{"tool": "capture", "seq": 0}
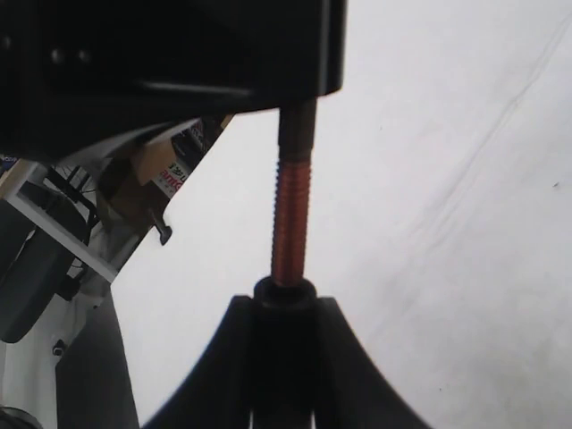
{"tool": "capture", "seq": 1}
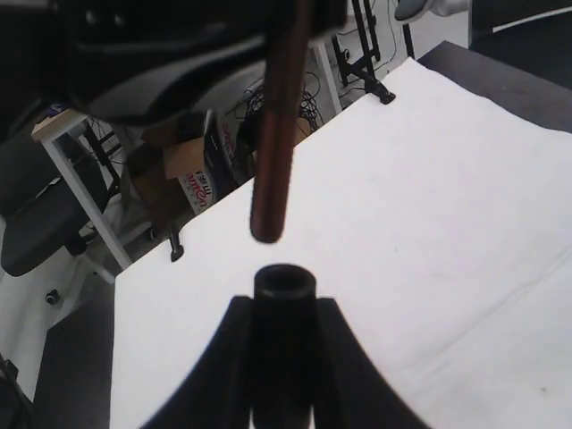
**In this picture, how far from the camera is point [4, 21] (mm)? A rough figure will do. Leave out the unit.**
111

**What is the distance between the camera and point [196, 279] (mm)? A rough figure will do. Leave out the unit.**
526

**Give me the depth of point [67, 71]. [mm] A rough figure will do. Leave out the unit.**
117

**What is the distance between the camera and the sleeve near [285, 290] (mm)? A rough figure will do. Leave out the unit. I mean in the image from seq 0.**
108

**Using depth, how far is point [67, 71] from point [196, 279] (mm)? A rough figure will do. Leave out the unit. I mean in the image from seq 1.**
434

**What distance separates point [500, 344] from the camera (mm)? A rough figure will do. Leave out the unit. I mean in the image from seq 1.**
324

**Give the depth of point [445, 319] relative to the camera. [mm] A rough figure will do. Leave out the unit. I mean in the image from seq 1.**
355

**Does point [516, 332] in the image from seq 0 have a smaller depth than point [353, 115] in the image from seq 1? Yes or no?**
Yes.

